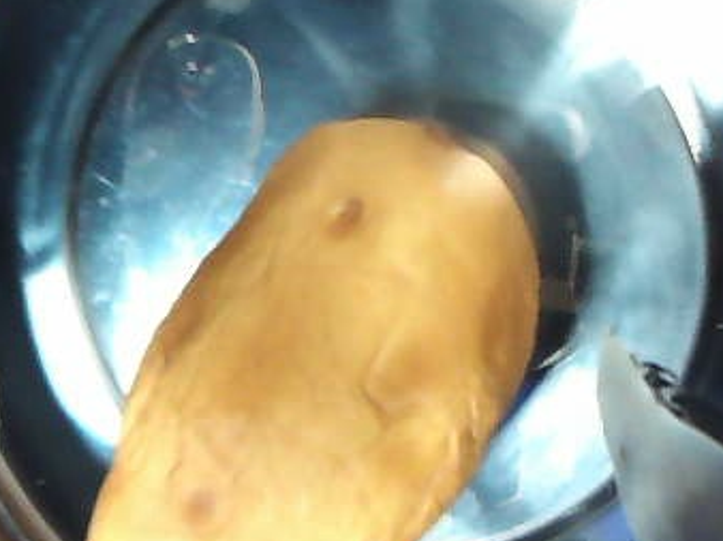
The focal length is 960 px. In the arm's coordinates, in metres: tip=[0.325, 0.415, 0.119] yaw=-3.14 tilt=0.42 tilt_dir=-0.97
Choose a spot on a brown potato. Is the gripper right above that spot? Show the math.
Brown potato: at (328, 368)
Going straight down, the gripper lands at: (300, 379)
Offset right in the image ≈ 0.004 m
Offset up in the image ≈ 0.001 m
Image right, in the arm's axes = (cos(yaw), sin(yaw)) = (cos(-3.14), sin(-3.14)) = (-1.000, -0.002)
Image up, in the arm's axes = (-sin(yaw), cos(yaw)) = (0.002, -1.000)
Move = offset right · image right + offset up · image up = 0.004 · (-1.000, -0.002) + 0.001 · (0.002, -1.000) = (-0.004, -0.001) m
Target = tip + move = (0.325, 0.415) + (-0.004, -0.001) = (0.321, 0.414) m
Length of the move = √((-0.004)² + (-0.001)²) = 0.004 m
Lined up (within 0.02 m)? 0.004 < 0.02, so yes
